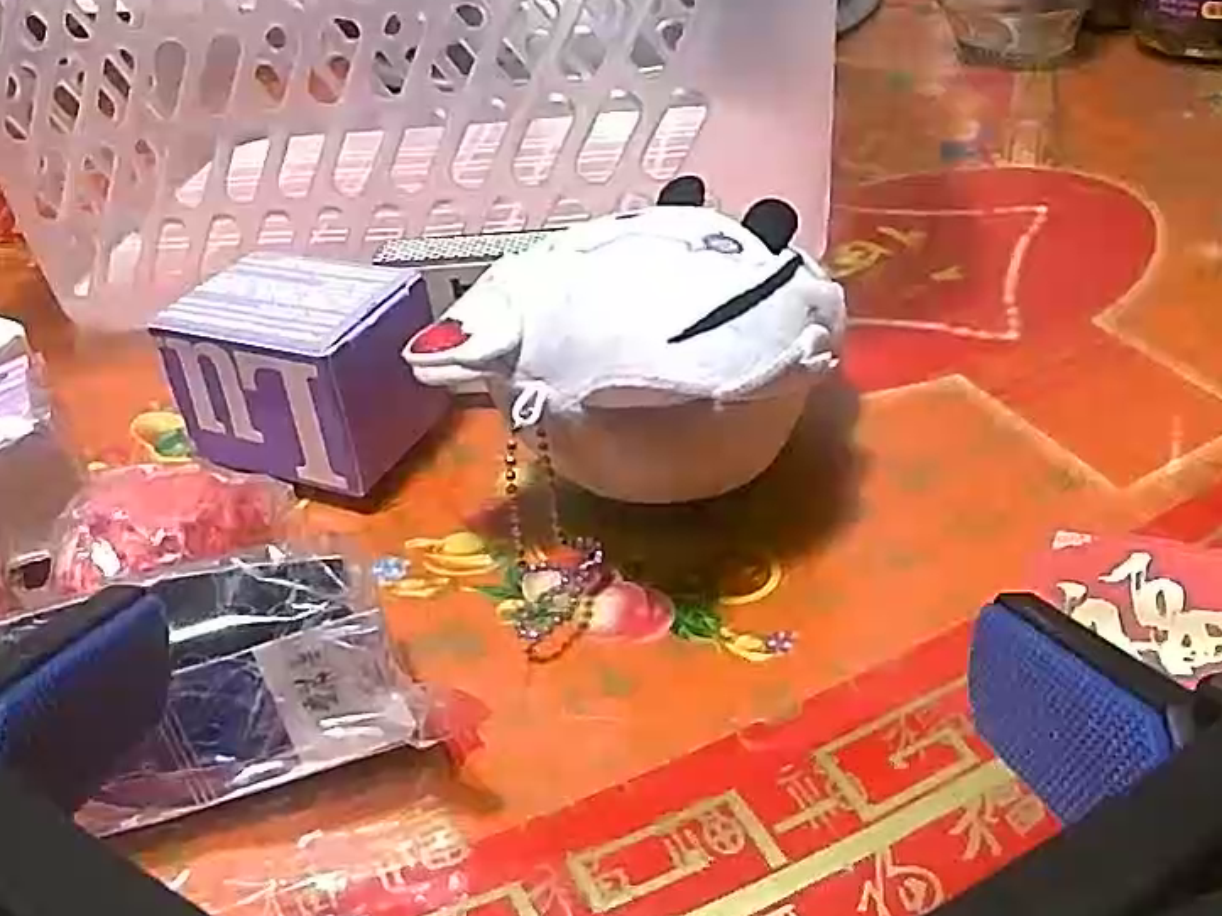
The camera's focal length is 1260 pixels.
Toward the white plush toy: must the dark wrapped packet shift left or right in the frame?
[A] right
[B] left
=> A
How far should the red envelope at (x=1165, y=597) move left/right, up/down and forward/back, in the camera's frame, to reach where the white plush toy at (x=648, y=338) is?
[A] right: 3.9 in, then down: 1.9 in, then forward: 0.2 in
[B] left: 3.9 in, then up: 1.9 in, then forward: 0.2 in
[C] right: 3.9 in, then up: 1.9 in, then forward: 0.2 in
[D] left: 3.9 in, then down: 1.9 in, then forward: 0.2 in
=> B
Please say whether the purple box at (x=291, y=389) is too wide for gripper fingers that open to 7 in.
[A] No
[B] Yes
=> A
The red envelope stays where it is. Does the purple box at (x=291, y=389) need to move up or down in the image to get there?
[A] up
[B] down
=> B
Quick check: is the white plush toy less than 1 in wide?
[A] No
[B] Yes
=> A
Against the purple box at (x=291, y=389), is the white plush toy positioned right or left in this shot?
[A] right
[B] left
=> A
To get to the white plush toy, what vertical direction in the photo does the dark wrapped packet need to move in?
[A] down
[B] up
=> B
